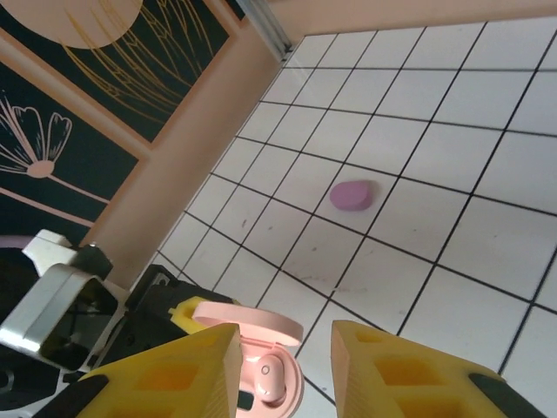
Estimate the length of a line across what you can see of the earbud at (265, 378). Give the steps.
Actual size ≈ 1.5 cm
Endpoints: (254, 378), (284, 378)
Size in the image = 284 − 254 = 30 px
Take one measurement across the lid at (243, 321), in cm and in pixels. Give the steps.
Actual size ≈ 5.6 cm
Endpoints: (195, 311), (302, 334)
Size in the image = √((302 − 195)² + (334 − 311)²) = 109 px
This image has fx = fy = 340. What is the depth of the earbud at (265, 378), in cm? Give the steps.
Depth = focal length × actual size ÷ size in the image = 340 × 1.5 ÷ 30 = 17.0 cm
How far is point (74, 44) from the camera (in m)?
0.59
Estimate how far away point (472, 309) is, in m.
0.37
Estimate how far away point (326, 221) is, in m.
0.52
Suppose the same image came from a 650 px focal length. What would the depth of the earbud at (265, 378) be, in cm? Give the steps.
Depth = focal length × actual size ÷ size in the image = 650 × 1.5 ÷ 30 = 32.5 cm
